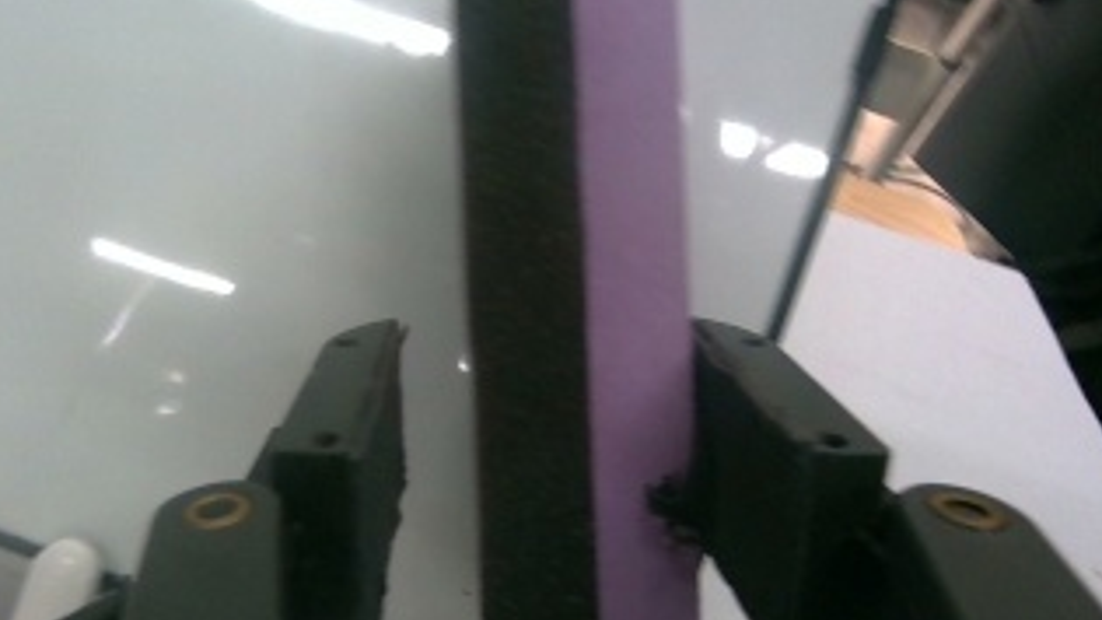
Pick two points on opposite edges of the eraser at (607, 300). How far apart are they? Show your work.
Physical size: about 2.5 cm
Edge pixels: (470, 307), (687, 297)
Apparent size = sqrt((687 - 470)^2 + (307 - 297)^2) = 217 px
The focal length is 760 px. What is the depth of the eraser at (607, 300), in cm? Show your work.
Depth = focal length * physical size / apparent size = 760 * 2.5 / 217 = 8.8 cm
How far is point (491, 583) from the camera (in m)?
0.08
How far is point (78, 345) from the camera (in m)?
0.14
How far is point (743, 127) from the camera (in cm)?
14.1
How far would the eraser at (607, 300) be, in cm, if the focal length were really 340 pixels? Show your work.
Depth = focal length * physical size / apparent size = 340 * 2.5 / 217 = 3.9 cm
